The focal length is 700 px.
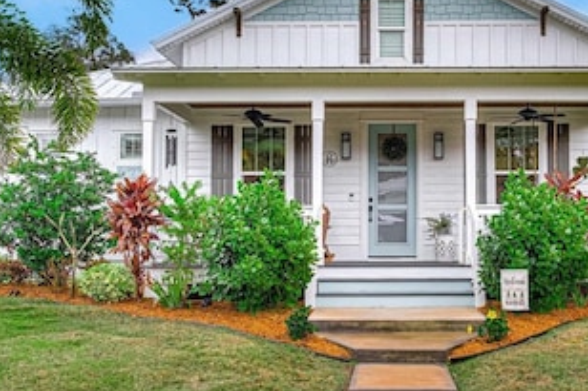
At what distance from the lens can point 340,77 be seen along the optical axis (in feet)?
32.9

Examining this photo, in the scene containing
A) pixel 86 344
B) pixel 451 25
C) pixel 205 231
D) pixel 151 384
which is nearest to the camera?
pixel 151 384

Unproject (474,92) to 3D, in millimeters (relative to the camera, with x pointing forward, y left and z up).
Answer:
(9945, -2637, 1506)

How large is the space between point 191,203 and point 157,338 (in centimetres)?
232

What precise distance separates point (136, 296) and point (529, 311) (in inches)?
212

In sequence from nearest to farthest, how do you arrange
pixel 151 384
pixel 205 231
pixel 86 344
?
pixel 151 384 → pixel 86 344 → pixel 205 231

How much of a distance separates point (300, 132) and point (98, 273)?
4073 mm

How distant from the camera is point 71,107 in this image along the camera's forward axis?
27.7ft

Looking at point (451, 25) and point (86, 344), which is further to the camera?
point (451, 25)

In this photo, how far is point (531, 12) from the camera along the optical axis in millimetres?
11056

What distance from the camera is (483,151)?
1180 centimetres

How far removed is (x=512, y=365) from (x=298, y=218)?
3.47 meters

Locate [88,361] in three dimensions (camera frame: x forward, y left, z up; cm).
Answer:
(694, 183, -150)

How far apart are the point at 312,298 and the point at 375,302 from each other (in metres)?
0.85

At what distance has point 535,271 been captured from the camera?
8.44m

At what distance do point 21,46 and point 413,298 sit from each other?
5587 millimetres

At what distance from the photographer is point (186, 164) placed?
12896mm

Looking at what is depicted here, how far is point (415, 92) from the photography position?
10074 millimetres

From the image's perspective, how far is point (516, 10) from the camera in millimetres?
11116

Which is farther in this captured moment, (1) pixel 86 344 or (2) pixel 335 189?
(2) pixel 335 189

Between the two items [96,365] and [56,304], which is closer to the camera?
[96,365]

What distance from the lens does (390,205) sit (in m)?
12.0

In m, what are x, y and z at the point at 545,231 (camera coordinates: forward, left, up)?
(8.47, -3.14, -0.47)
